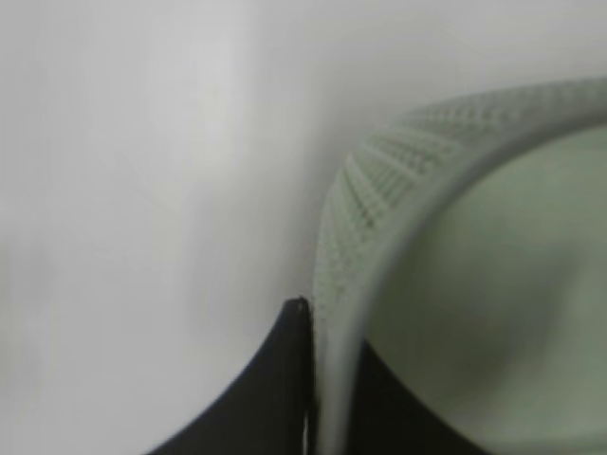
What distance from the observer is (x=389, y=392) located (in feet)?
0.25

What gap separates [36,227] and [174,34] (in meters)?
0.11

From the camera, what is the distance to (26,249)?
220 millimetres

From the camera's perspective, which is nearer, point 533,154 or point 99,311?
point 533,154

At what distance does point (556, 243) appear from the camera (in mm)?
170

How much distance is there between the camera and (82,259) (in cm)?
22.1

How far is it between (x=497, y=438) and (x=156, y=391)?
162 millimetres

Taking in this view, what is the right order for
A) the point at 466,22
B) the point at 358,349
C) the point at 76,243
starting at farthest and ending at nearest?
the point at 76,243, the point at 466,22, the point at 358,349

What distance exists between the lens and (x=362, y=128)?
8.15 inches

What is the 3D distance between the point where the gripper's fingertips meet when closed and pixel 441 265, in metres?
0.07

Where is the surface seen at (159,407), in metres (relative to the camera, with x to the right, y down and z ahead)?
(-0.076, 0.100, 0.243)

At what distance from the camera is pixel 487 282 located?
0.17m

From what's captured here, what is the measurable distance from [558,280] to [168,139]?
16.8 cm

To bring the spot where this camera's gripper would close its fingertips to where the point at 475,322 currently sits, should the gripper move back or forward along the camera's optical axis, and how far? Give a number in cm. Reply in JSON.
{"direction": "forward", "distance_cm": 5.3}

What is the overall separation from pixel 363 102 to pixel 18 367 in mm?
214

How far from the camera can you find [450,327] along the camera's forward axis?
6.77 inches

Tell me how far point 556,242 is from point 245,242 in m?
0.13

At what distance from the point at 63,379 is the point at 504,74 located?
0.26 metres

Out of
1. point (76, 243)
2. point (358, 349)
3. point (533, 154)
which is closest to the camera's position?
point (358, 349)

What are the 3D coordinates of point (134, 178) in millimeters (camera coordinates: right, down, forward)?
(-78, -16, 212)

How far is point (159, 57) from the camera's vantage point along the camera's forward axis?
19.8cm

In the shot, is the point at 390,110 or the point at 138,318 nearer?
the point at 390,110

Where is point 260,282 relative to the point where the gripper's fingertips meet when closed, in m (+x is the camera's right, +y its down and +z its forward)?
(-0.024, 0.001, 0.105)

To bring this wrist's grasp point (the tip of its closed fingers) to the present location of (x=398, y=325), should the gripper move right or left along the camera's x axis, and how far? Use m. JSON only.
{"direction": "right", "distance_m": 0.031}

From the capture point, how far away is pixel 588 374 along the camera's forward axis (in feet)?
0.59

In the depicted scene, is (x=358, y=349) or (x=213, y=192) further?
(x=213, y=192)

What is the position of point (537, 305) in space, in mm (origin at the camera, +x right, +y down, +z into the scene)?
(86, 34, 174)
